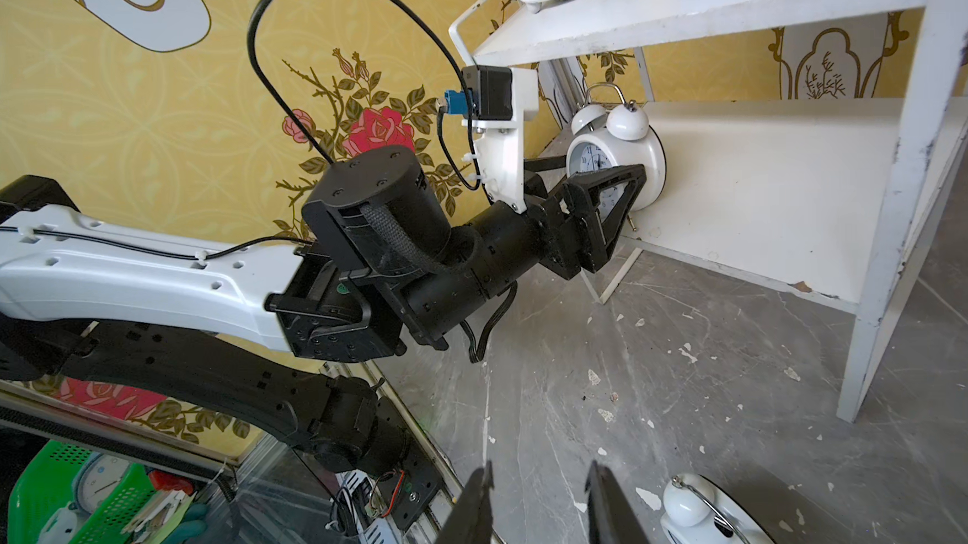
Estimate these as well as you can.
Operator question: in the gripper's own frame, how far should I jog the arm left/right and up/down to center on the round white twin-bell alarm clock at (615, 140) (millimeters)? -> right by 66, up by 42
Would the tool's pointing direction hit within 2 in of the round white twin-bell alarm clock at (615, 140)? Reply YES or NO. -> NO
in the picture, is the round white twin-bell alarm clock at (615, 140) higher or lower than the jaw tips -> higher
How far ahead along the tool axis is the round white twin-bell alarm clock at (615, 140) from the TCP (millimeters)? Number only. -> 264
